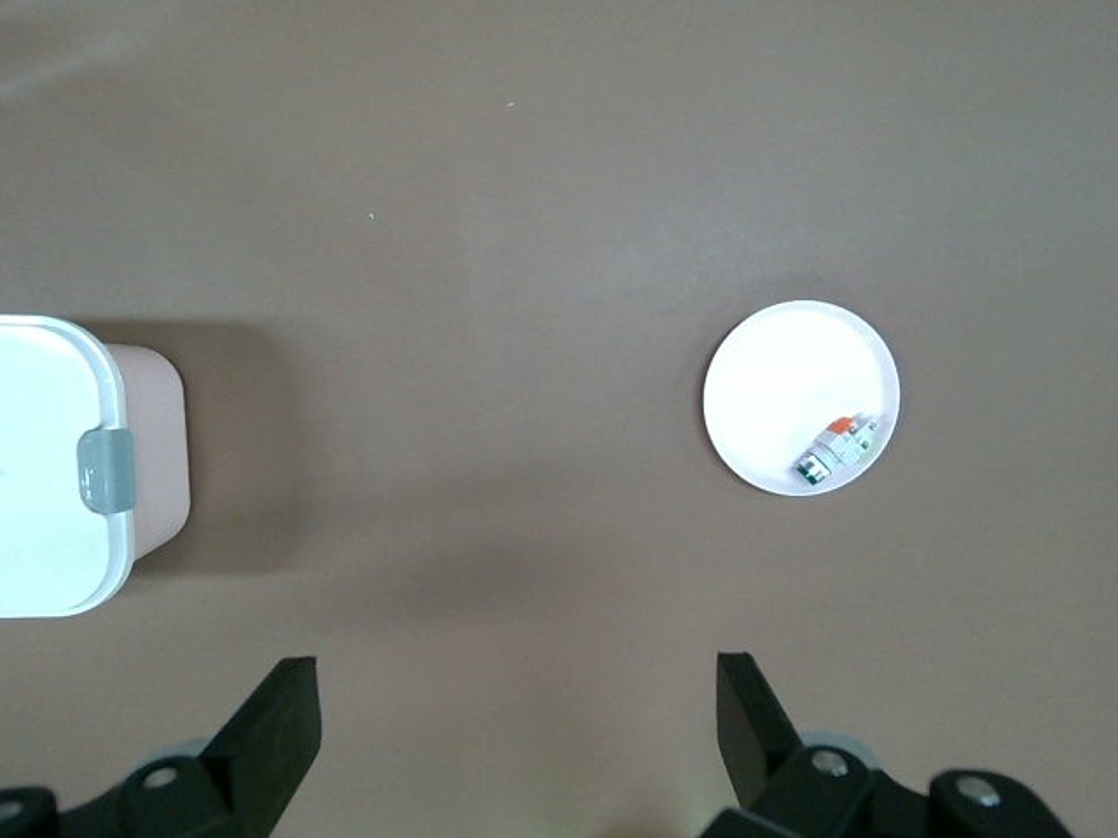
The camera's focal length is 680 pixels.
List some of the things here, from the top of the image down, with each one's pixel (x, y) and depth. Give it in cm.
white round plate: [783, 374]; 64.8 cm
white plastic container: [95, 468]; 51.6 cm

